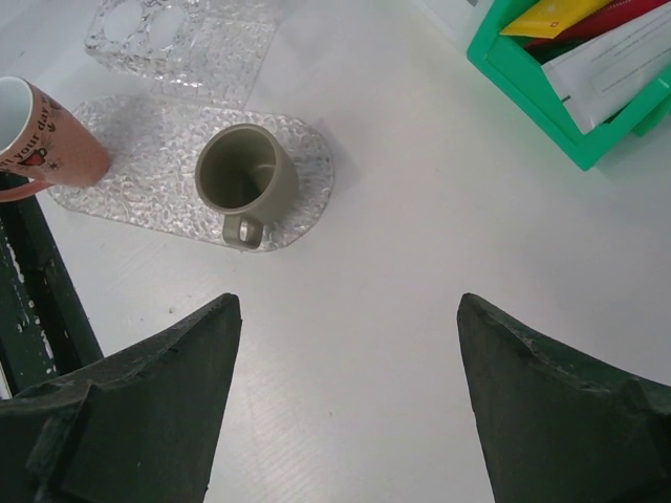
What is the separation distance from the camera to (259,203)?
0.30 m

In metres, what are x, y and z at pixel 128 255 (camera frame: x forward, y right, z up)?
(0.394, -0.177, -0.003)

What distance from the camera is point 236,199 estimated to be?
1.163ft

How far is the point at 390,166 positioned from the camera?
346 millimetres

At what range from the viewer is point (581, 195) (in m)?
0.30

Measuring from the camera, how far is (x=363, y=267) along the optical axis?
0.33 m

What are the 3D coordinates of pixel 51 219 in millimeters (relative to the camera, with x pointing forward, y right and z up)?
(427, -262, 30)

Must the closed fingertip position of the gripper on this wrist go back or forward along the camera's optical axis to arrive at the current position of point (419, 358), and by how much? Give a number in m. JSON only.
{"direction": "forward", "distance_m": 0.156}

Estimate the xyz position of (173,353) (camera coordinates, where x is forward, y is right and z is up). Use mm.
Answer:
(95, -33, -21)

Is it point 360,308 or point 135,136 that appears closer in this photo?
point 360,308

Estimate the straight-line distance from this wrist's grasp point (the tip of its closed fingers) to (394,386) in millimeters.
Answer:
176

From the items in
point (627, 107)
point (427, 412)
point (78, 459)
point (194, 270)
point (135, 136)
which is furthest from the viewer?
point (135, 136)

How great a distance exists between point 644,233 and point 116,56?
0.47m

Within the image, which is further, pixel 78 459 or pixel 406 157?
pixel 406 157

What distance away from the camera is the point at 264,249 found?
356mm

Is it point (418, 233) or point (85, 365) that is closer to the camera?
point (418, 233)

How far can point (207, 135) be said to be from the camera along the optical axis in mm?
400

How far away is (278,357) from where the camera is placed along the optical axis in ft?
1.09

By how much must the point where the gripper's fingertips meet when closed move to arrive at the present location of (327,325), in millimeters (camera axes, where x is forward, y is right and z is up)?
(180, -10, -37)

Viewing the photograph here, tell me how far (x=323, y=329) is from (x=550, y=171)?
197 mm

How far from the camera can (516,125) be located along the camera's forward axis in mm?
327

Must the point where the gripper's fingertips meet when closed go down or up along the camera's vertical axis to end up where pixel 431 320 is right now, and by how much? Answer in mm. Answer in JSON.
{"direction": "down", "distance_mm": 30}

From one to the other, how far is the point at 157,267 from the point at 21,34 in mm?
344

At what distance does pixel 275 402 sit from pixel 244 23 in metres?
0.34

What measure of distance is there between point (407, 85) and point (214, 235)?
0.646 ft

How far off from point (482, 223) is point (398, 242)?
6.1 cm

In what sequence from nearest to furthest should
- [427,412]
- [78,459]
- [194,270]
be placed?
[78,459]
[427,412]
[194,270]
